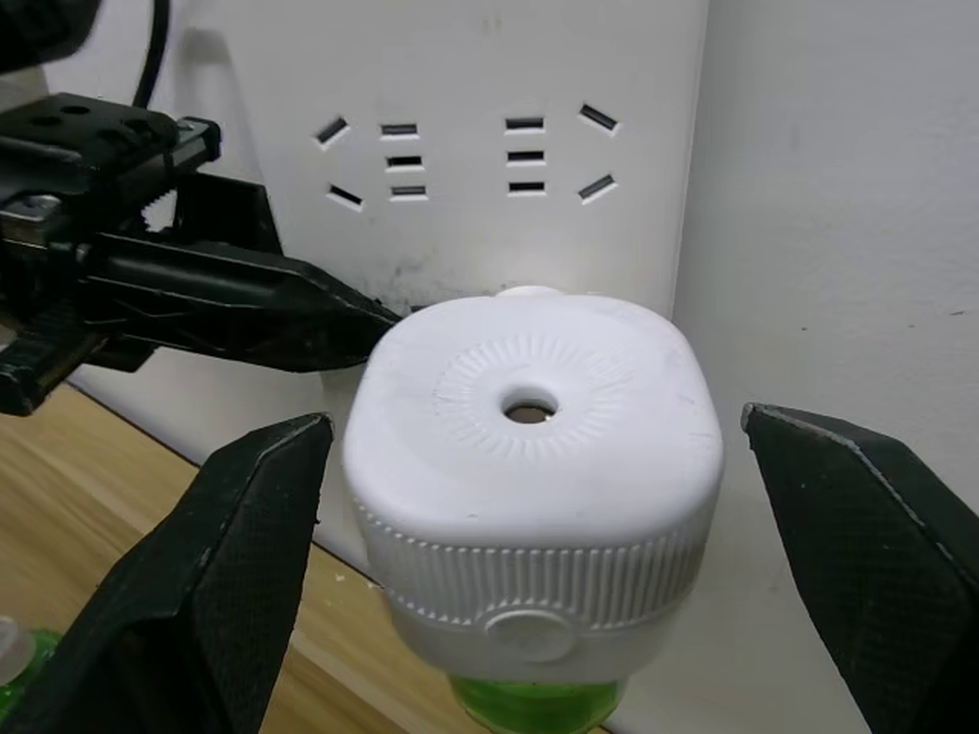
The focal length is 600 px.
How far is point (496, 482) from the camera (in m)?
0.085
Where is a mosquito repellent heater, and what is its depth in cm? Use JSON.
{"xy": [534, 457], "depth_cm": 8.8}
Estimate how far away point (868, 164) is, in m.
0.130
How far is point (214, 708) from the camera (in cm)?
6.2
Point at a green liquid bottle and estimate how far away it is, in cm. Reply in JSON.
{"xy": [537, 707], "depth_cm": 12.0}
